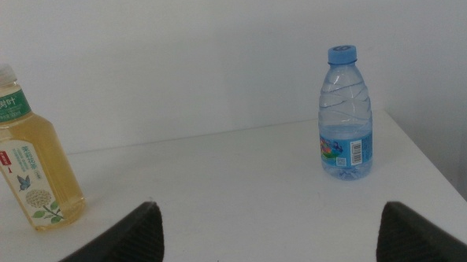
<question>Left or right of the gripper: the green label at 14,106?</question>
<answer>Left.</answer>
<question>What is the distance that the fingertips are from the blue-capped bottle at 345,115 in inches? No need to be exact.</question>
<answer>12 in.</answer>
<question>if the hand moves 20 in straight ahead, does it still fall short of the yellow tea bottle at 37,172</question>
<answer>Nope.</answer>
<question>Tell me the along-axis distance from the gripper's tips to the green label at 14,106. In inches, please. No need to be exact.</question>
<answer>11 in.</answer>
<question>quick check: the yellow tea bottle at 37,172 left or right of the tool tip</question>
<answer>Left.</answer>
